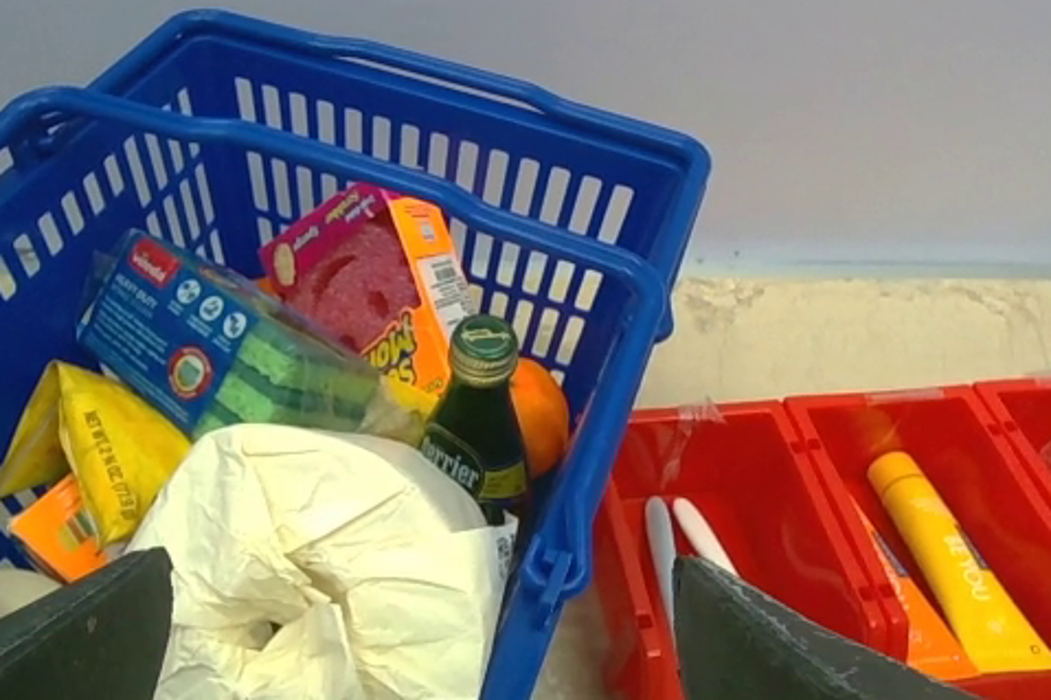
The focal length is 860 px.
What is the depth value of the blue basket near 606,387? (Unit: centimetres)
approx. 29.8 centimetres
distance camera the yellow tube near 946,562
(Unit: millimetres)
approx. 464 millimetres
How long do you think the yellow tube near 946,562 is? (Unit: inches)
approx. 5.7 inches
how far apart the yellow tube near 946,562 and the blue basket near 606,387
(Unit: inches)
approx. 11.2 inches
